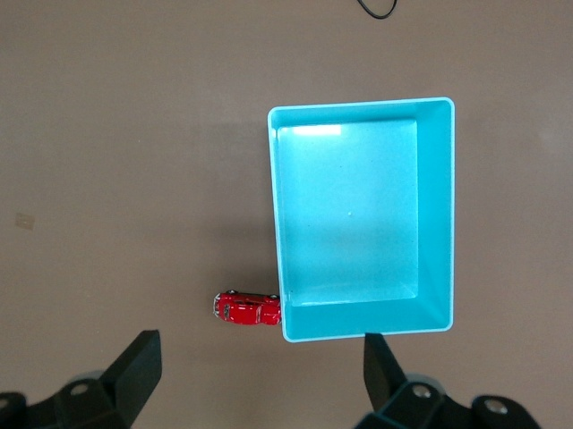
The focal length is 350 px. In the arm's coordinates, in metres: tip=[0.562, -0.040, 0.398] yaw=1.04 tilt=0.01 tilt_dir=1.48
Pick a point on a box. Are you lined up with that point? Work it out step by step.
Box: at (367, 322)
Going straight down, the gripper lands at: (275, 236)
Offset right in the picture ≈ 0.135 m
Offset up in the picture ≈ -0.139 m
Picture right, in the arm's axes = (cos(yaw), sin(yaw)) = (cos(1.04), sin(1.04)) = (0.506, 0.862)
Picture up, in the arm's axes = (-sin(yaw), cos(yaw)) = (-0.862, 0.506)
Move = offset right · picture right + offset up · picture up = 0.135 · (0.506, 0.862) + (-0.139) · (-0.862, 0.506) = (0.188, 0.046) m
Goal = tip + move = (0.562, -0.040) + (0.188, 0.046) = (0.750, 0.006) m
Length of the move = √(0.188² + 0.046²) = 0.194 m
Lined up (within 0.02 m)? 0.194 ≥ 0.02, so no
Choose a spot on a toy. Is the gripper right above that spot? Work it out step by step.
Toy: at (246, 309)
Going straight down, the gripper lands at: (275, 236)
Offset right in the picture ≈ -0.049 m
Offset up in the picture ≈ -0.128 m
Picture right, in the arm's axes = (cos(yaw), sin(yaw)) = (cos(1.04), sin(1.04)) = (0.506, 0.862)
Picture up, in the arm's axes = (-sin(yaw), cos(yaw)) = (-0.862, 0.506)
Move = offset right · picture right + offset up · picture up = -0.049 · (0.506, 0.862) + (-0.128) · (-0.862, 0.506) = (0.086, -0.107) m
Goal = tip + move = (0.562, -0.040) + (0.086, -0.107) = (0.648, -0.147) m
Length of the move = √(0.086² + (-0.107)²) = 0.137 m
Lined up (within 0.02 m)? 0.137 ≥ 0.02, so no
